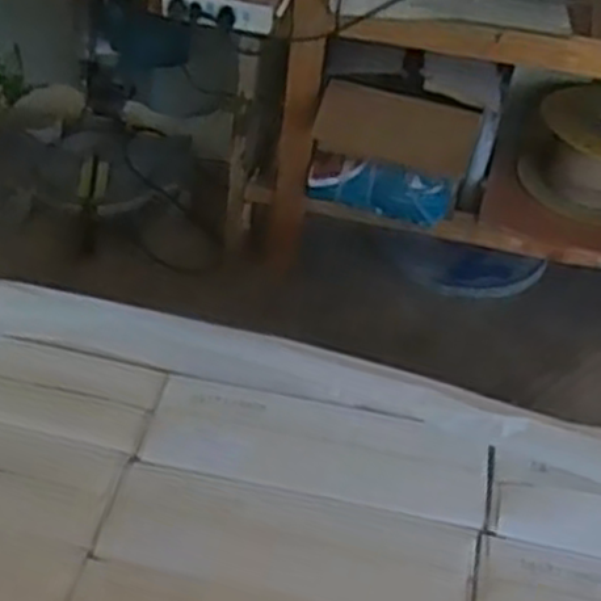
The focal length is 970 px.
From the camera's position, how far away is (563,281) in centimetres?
223.4

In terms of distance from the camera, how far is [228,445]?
0.889 meters

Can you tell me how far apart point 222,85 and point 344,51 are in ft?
1.116

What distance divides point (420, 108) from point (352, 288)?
0.433 meters

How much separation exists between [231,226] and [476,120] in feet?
1.948

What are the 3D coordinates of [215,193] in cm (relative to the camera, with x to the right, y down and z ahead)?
(-20.2, -25.1, 231.8)

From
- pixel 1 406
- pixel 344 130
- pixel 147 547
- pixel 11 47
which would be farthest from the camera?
pixel 11 47

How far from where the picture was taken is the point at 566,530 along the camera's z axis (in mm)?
846

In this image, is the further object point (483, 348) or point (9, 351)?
point (483, 348)

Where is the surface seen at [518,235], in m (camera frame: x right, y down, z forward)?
(0.483, -0.141, 2.228)

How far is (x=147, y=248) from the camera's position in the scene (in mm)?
2245

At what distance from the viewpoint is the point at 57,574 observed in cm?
77.1

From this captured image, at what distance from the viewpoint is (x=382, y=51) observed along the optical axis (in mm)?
1966

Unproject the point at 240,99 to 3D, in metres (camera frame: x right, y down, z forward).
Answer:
(-0.122, -0.404, 1.995)

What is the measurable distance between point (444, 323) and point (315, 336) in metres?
0.298

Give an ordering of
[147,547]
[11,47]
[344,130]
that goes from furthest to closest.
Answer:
[11,47], [344,130], [147,547]

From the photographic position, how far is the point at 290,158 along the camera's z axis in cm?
206.8

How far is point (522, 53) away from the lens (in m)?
1.859

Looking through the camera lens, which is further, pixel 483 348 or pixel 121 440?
pixel 483 348

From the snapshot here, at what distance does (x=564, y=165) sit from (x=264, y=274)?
719mm

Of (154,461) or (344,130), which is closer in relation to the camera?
(154,461)

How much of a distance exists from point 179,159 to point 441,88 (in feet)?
2.339

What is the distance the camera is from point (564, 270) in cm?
223.4
